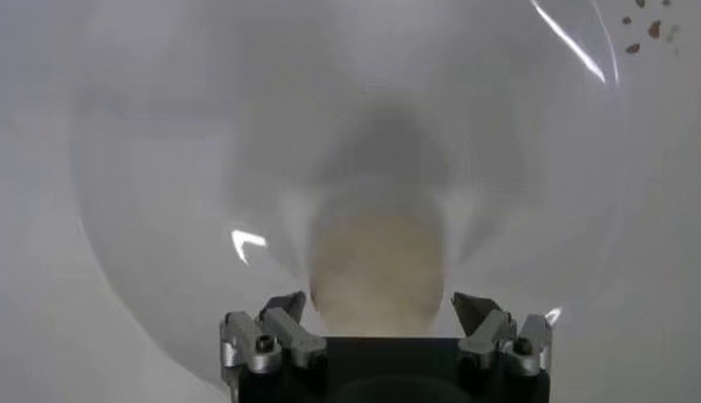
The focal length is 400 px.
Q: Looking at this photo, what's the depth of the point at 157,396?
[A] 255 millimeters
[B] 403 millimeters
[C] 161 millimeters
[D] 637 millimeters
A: A
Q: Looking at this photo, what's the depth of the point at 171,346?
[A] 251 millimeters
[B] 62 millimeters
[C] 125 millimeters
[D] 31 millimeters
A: A
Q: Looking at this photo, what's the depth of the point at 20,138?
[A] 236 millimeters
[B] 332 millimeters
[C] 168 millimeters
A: A
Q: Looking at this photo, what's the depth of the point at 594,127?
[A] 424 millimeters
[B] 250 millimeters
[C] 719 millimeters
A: B
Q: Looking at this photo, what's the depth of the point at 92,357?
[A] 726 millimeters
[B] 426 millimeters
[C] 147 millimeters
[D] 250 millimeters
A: D
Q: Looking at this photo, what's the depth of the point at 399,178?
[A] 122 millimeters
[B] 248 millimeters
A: B
